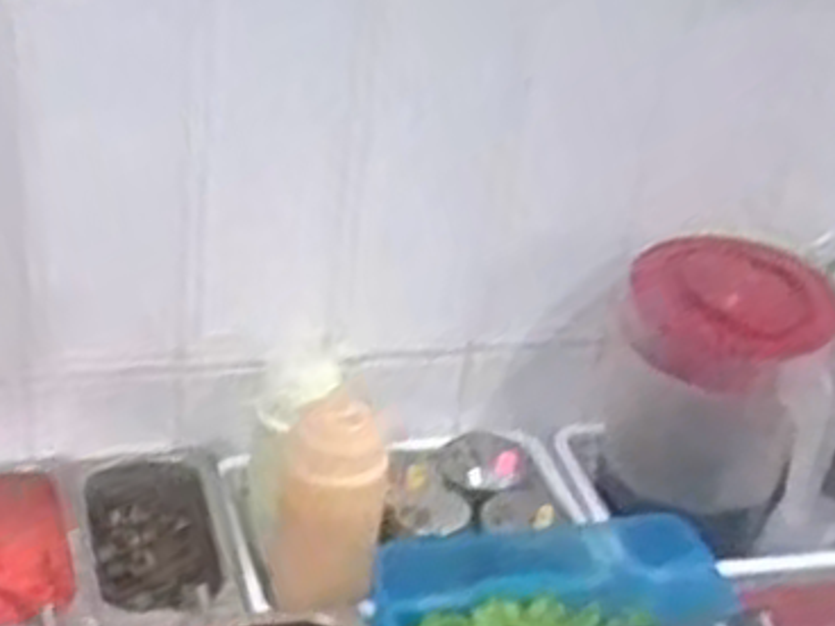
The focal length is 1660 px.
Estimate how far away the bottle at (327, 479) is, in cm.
103.9
